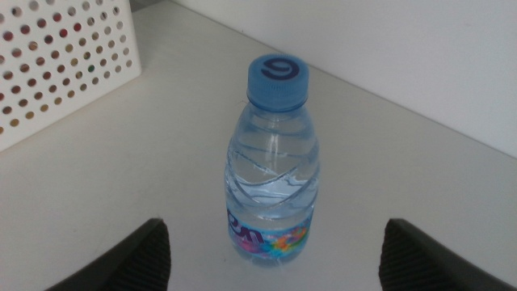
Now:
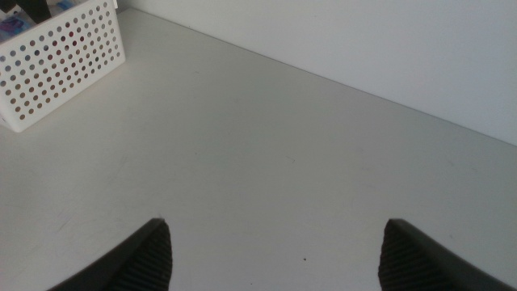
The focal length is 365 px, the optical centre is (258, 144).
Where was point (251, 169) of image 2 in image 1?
out of view
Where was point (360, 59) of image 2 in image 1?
out of view
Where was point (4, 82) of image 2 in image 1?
out of view
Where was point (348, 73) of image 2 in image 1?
[493, 132]
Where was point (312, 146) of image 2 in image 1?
hidden
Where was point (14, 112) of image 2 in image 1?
out of view
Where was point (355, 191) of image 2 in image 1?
out of view
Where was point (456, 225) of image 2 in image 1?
out of view
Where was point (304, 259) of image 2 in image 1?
out of view
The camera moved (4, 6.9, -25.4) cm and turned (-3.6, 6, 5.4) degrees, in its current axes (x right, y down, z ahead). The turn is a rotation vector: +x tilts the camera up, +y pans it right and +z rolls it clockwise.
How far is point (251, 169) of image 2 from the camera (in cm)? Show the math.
Match in image 1: out of view, so can't triangulate
Depth ~ 53.9 cm
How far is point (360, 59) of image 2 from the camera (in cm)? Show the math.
Match in image 1: out of view, so can't triangulate
Depth ~ 62.9 cm
